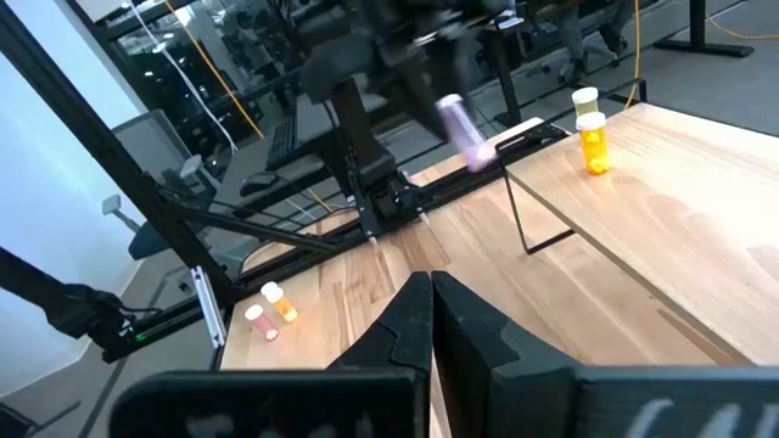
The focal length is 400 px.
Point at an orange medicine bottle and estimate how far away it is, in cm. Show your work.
Position in the image: (590, 122)
Edges: (590, 113), (595, 174)
Apparent size = sqrt((595 - 590)^2 + (174 - 113)^2) = 61 px
True size: about 6.3 cm
Depth = focal length * true size / apparent size = 400 * 6.3 / 61 = 41.3 cm
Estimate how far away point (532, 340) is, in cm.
6.7
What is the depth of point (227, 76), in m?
3.394
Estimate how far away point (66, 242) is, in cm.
257.5
